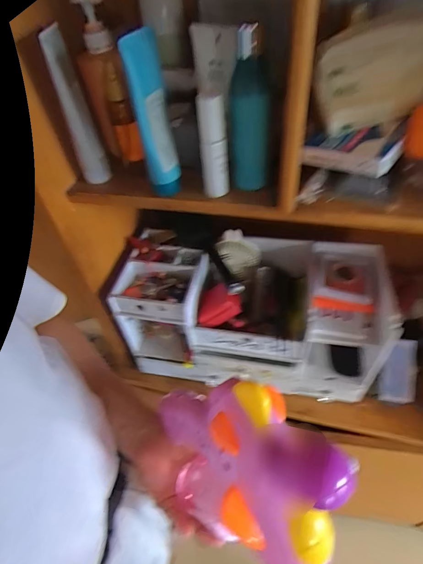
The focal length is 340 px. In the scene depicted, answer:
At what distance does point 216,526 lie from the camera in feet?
1.01

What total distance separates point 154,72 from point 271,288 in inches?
17.24

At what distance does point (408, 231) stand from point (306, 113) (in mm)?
229

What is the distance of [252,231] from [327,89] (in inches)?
10.23

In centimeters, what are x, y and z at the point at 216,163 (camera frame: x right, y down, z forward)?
(0.6, -14.1, 40.2)

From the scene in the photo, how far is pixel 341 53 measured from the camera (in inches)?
14.81

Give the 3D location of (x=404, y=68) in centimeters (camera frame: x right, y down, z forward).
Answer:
(21.6, -24.0, 38.0)

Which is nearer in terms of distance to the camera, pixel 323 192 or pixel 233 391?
pixel 233 391

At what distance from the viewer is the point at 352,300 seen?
56.2 centimetres

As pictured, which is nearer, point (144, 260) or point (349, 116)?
point (349, 116)

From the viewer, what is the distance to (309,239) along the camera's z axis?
2.000ft

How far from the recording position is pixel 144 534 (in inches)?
15.27

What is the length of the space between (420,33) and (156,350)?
2.031 feet

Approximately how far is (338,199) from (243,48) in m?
0.19

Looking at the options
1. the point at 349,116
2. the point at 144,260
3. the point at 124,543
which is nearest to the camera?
the point at 124,543

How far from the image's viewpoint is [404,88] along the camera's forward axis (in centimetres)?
38.3

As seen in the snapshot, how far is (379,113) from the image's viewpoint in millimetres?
398

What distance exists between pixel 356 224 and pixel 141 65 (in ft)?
0.96

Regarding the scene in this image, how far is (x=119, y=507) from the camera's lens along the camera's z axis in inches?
14.37

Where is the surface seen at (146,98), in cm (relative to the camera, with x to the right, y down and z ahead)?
(-6.9, -19.5, 36.1)

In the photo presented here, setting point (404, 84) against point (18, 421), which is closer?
point (18, 421)

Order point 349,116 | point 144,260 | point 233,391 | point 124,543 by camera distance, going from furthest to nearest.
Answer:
point 144,260, point 349,116, point 124,543, point 233,391

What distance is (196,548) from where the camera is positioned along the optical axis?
1086mm
